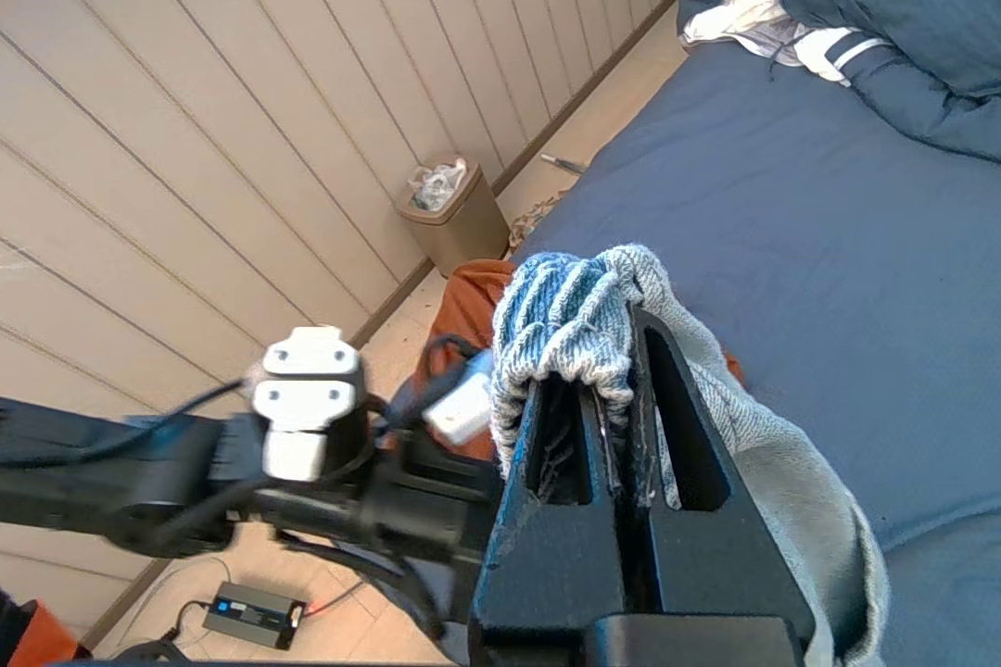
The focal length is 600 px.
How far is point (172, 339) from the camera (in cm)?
134.4
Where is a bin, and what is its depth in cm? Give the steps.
Location: (462, 232)
Endpoints: (415, 238), (496, 201)
Size in the image = sqrt((496 - 415)^2 + (238 - 201)^2) = 89 px
True size ≈ 25.6 cm
Depth = focal length * true size / size in the image = 600 * 25.6 / 89 = 172.6 cm
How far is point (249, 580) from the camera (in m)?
1.462
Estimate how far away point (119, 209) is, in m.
1.160
